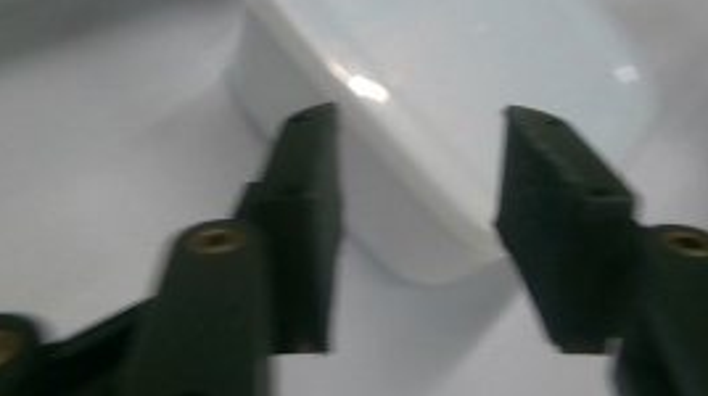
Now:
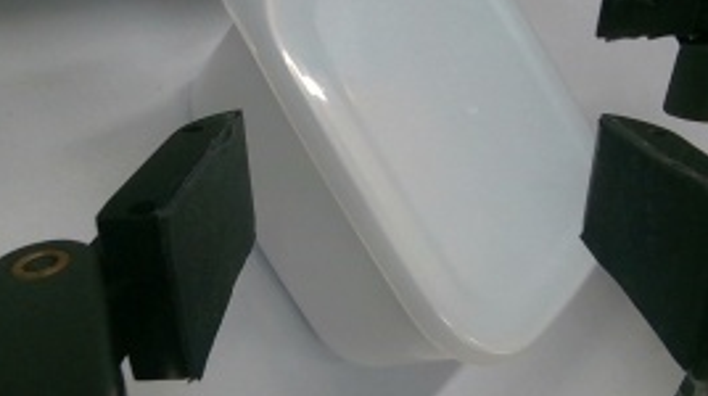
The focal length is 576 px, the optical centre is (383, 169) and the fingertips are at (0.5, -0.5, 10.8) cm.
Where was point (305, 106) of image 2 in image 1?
[323, 64]
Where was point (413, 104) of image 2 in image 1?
[423, 38]
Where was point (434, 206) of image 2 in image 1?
[456, 124]
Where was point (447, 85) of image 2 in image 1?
[455, 14]
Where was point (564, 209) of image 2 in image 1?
[597, 95]
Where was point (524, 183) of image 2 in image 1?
[548, 88]
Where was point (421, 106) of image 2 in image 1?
[431, 39]
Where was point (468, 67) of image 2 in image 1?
out of view
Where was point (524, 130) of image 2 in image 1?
[542, 40]
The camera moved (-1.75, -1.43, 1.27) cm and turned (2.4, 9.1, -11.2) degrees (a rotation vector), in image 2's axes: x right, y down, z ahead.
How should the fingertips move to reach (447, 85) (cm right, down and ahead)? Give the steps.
Same point in image 1: (455, 14)
Lens distortion: small
Without the rotation = (455, 14) rotated by (-2.4, -9.1, 11.2) degrees = (389, 49)
Disparity in x = 389 - 447 = -58 px
Pixels from centre = 389 - 383 = 6 px
Depth = (focal length · move right - pixels from centre · move ahead) / disparity = (576 · (-1.75) - 6 · 1.27) / (-58) = (-1008 - 7.62) / (-58) = -1015.62 / (-58) = 17.5 cm
Right of the camera = (x - centre x) · depth / focal length = (447 - 383) · 17.5 / 576 = 1.9 cm
Down from the camera = (y - centre y) · depth / focal length = (85 - 169) · 17.5 / 576 = -2.6 cm
Offset = (right, down, depth) - fingertips = (1.9, -2.6, 17.5) - (0.5, -0.5, 10.8) = (1.4, -2.1, 6.7) cm
Is that point where the fingertips would close? no
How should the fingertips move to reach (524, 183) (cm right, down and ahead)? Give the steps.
Same point in image 1: (548, 88)
Lens distortion: small
Without the rotation = (548, 88) rotated by (-2.4, -9.1, 11.2) degrees = (462, 138)
Disparity in x = 462 - 524 = -62 px
Pixels from centre = 462 - 383 = 79 px
Depth = (focal length · move right - pixels from centre · move ahead) / disparity = (576 · (-1.75) - 79 · 1.27) / (-62) = (-1008 - 100.33) / (-62) = -1108.33 / (-62) = 17.9 cm
Right of the camera = (x - centre x) · depth / focal length = (524 - 383) · 17.9 / 576 = 4.4 cm
Down from the camera = (y - centre y) · depth / focal length = (183 - 169) · 17.9 / 576 = 0.4 cm
Offset = (right, down, depth) - fingertips = (4.4, 0.4, 17.9) - (0.5, -0.5, 10.8) = (3.9, 0.9, 7.1) cm
Is that point where the fingertips would close? no
